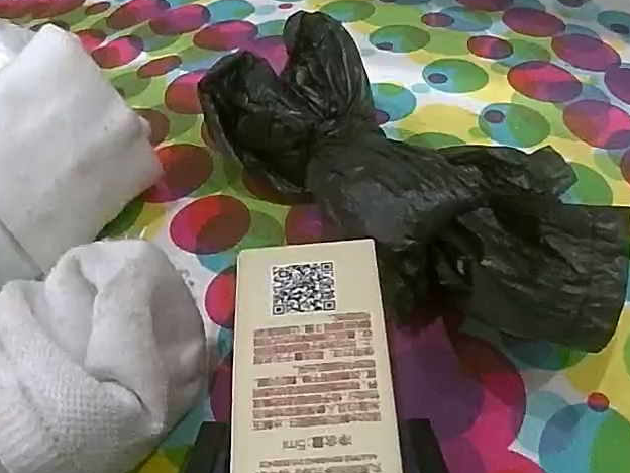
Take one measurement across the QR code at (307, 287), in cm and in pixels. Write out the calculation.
Real span ≈ 1.2 cm
Endpoints: (270, 289), (334, 286)
Span in the image = √((334 − 270)² + (289 − 286)²) = 64 px
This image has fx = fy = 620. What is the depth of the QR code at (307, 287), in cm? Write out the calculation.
Distance = focal length × real span ÷ span in the image = 620 × 1.2 ÷ 64 = 11.6 cm
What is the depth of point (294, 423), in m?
0.104
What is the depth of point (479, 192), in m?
0.134
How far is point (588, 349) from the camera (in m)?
0.125
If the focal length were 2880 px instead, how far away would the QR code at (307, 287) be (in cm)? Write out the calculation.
Distance = focal length × real span ÷ span in the image = 2880 × 1.2 ÷ 64 = 54.0 cm
